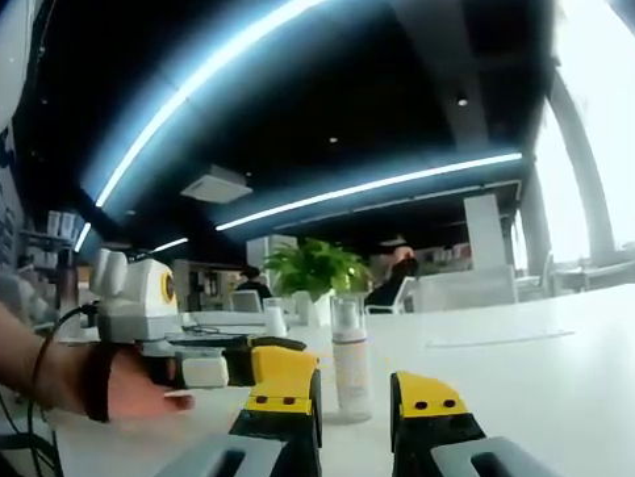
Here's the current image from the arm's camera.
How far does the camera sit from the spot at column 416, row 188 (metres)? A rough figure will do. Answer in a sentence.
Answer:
Seen from the camera, the spot at column 416, row 188 lies at a depth of 4.39 metres.
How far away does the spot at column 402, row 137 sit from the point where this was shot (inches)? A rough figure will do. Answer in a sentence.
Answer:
The depth of the spot at column 402, row 137 is 121 inches.
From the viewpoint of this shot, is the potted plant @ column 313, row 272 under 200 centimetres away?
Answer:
Yes.
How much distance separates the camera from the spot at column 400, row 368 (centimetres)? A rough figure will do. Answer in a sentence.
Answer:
The camera is separated from the spot at column 400, row 368 by 37 centimetres.
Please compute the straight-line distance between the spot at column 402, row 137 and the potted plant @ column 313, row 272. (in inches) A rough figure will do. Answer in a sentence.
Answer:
The estimated distance from the potted plant @ column 313, row 272 to the spot at column 402, row 137 is 106 inches.
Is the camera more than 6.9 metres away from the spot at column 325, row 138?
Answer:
No.
